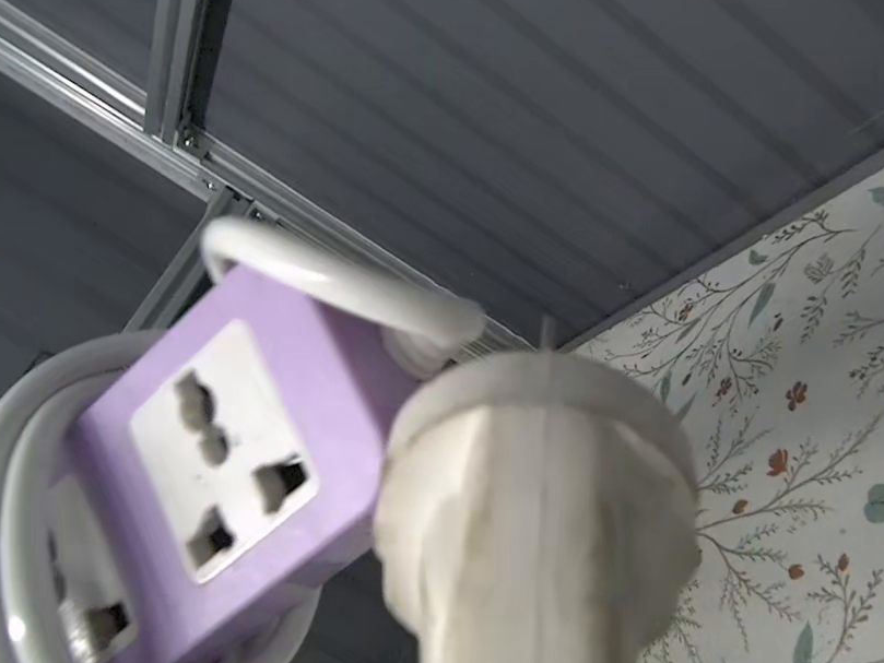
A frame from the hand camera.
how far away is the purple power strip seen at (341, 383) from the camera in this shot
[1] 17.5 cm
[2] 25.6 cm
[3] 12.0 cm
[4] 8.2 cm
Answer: 3
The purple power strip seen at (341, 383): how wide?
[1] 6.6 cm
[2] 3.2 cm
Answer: 1
